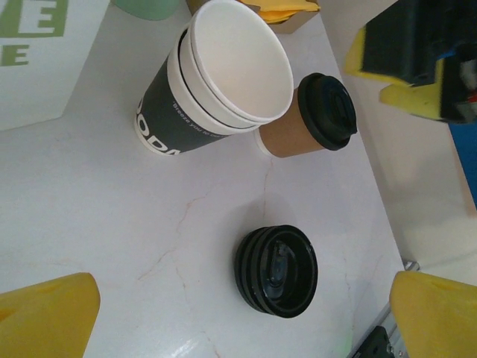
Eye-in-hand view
Input: Does dragging the black lid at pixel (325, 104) rightward take it away from the middle of the image?
1) no 2) yes
Output: 2
Input: Bucketing x into two bins where bin 0 is the right half, which does the black lid fall in, column 0 or column 1?
1) column 0 2) column 1
Output: 1
Input: Would tapping the white paper bag at pixel (47, 35) from the right move it closer to the middle of the image?
1) no 2) yes
Output: 1
